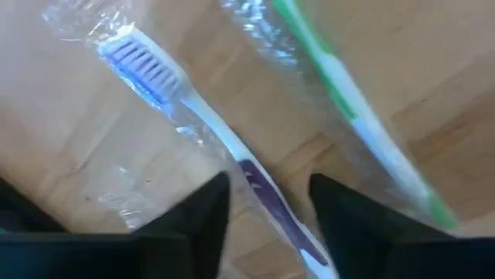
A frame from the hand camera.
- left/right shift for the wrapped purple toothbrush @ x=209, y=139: left: 2 cm
